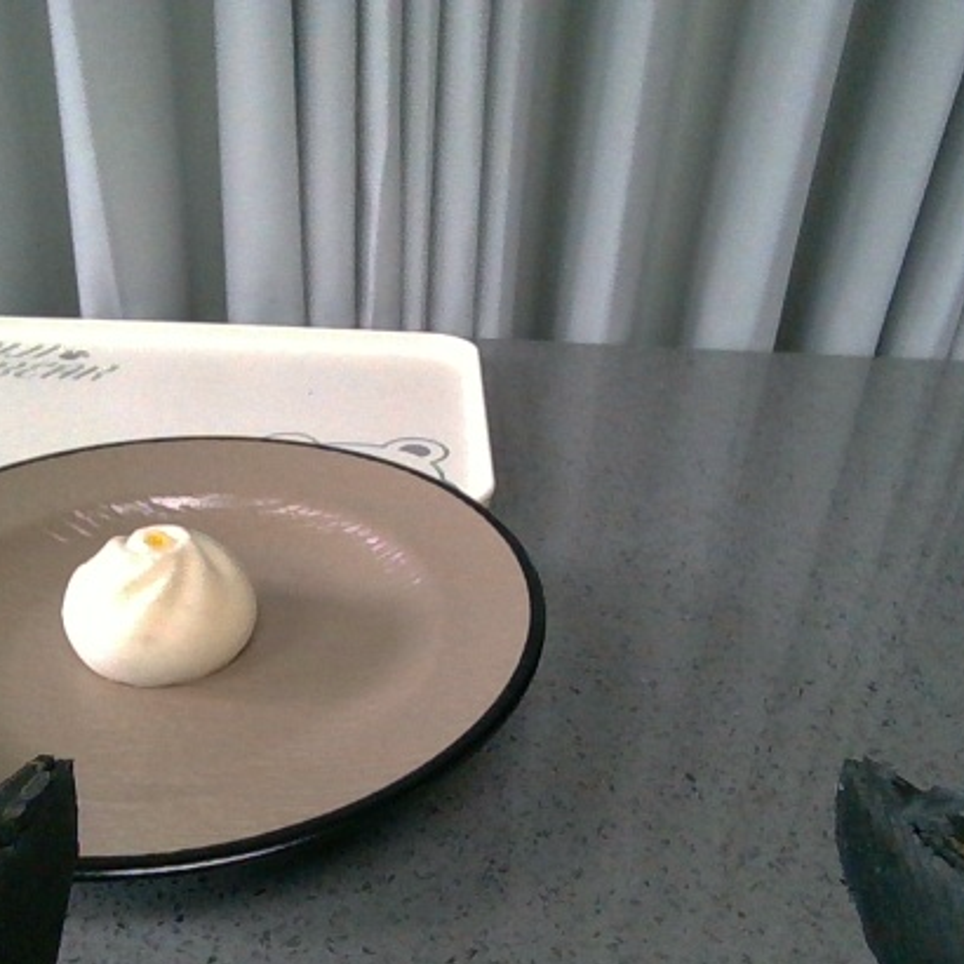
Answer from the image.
Q: Were the bun moved across to the gripper's other side, would it appear right of the gripper in the image?
A. no
B. yes
A: B
Q: If the wrist turned the camera away from the bun, would it be turning right or left?
A. left
B. right
A: B
